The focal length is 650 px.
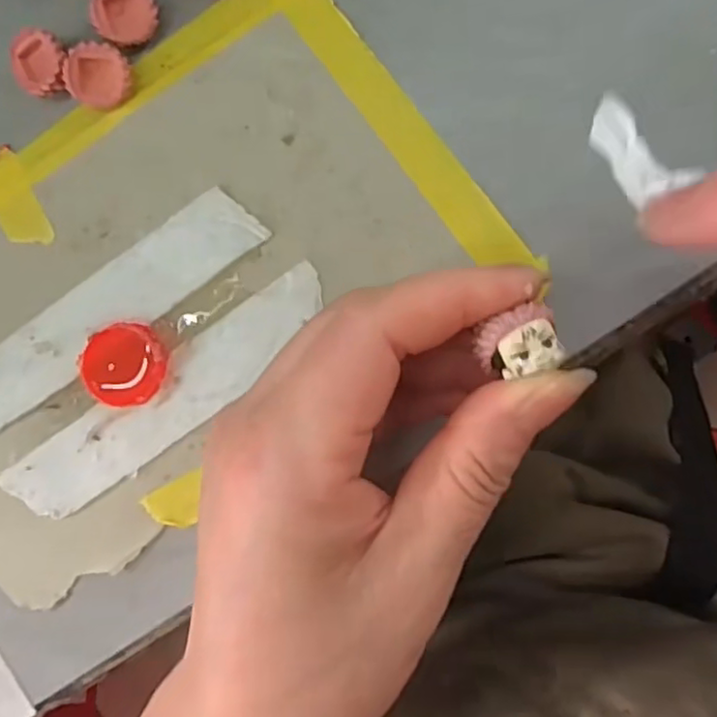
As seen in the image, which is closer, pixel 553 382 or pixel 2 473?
pixel 553 382

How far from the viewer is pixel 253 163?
19.9 cm

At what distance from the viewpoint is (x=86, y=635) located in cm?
21.6

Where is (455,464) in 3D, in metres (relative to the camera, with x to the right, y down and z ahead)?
(0.021, 0.023, 0.153)

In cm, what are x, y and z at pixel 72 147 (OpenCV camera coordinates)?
(-9.5, -7.1, 19.9)

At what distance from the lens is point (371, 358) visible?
14.3 cm

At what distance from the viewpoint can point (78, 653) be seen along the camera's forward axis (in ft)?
0.71

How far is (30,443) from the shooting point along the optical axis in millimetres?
209

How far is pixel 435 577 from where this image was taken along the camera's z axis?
155 millimetres

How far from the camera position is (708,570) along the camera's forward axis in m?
0.33

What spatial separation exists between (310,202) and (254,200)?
0.058ft

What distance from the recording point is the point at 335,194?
0.20 metres

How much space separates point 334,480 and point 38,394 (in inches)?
4.68

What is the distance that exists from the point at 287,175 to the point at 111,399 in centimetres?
9.0

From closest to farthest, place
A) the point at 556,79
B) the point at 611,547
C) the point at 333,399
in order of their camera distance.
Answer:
the point at 333,399 → the point at 556,79 → the point at 611,547

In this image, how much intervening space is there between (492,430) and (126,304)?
12.0 centimetres

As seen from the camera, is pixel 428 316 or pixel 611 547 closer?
pixel 428 316

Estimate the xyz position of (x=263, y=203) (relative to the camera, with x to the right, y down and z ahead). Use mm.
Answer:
(-31, -51, 200)

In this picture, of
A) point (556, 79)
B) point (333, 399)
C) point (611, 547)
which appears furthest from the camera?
point (611, 547)

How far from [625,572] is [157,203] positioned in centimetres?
26.6

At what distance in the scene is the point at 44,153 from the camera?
7.84 inches

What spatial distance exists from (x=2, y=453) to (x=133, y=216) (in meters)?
0.09

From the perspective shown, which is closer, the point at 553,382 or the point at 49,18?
the point at 553,382
